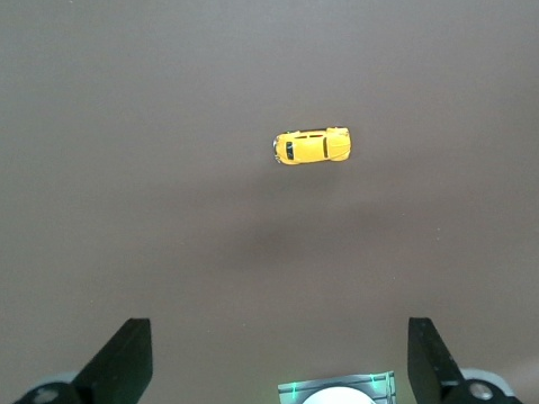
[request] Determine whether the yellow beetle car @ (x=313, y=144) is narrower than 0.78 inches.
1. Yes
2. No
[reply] 2.
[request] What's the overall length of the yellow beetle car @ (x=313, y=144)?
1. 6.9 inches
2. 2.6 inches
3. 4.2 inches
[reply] 3.
